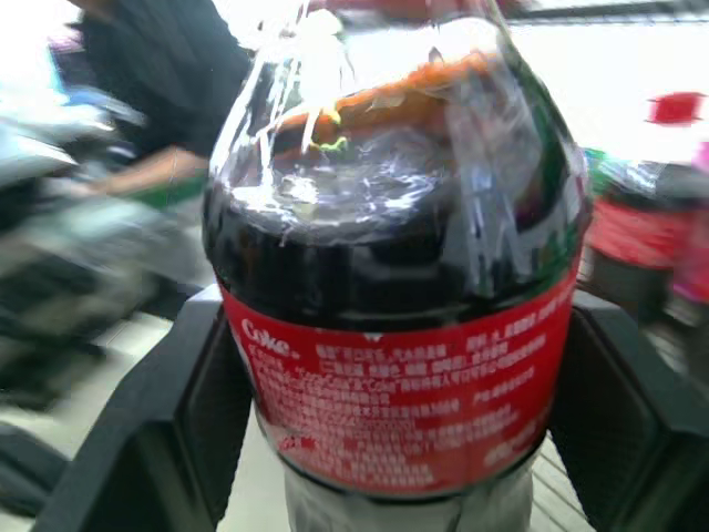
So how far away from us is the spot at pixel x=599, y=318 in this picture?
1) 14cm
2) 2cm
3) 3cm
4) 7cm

4

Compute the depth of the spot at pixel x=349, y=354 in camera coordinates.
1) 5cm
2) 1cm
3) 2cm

1

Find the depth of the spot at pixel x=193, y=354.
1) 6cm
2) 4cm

1

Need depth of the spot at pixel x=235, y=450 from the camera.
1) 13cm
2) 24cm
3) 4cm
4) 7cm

4

